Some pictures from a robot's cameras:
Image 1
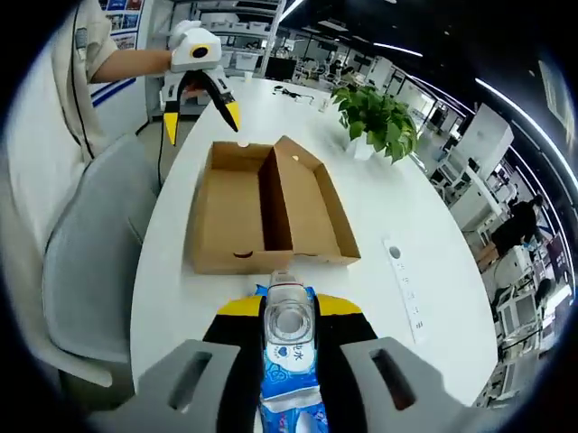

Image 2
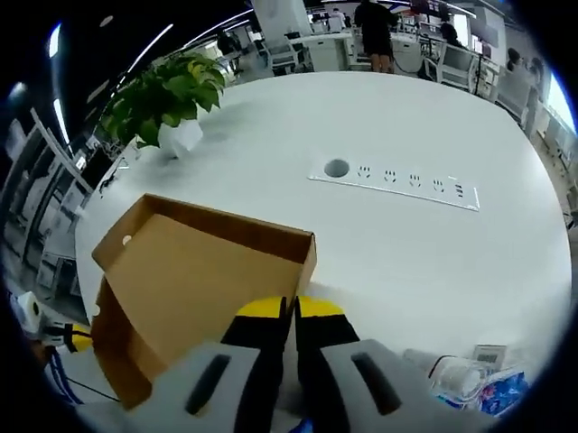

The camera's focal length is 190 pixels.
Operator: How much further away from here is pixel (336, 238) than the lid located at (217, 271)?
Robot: about 58 millimeters
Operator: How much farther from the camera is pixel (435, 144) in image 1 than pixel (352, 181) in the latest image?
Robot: 3518 millimeters
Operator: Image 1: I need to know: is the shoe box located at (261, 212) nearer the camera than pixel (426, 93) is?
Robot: yes
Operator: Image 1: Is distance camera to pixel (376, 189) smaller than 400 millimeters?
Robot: no
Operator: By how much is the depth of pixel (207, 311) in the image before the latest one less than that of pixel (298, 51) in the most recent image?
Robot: 1841 millimeters
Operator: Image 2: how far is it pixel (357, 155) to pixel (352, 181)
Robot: about 63 millimeters
